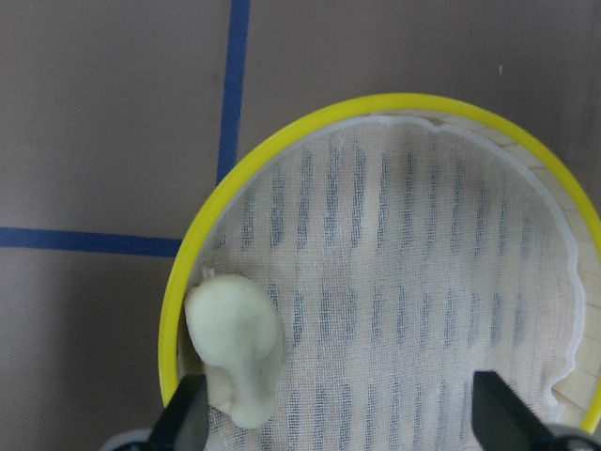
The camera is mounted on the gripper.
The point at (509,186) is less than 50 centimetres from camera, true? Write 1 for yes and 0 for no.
1
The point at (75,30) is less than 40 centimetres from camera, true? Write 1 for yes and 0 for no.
1
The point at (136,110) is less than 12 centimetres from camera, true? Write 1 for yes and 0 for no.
0
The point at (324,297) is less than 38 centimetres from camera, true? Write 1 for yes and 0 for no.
1
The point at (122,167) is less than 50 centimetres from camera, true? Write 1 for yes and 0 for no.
1
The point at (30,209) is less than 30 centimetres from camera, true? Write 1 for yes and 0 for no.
1
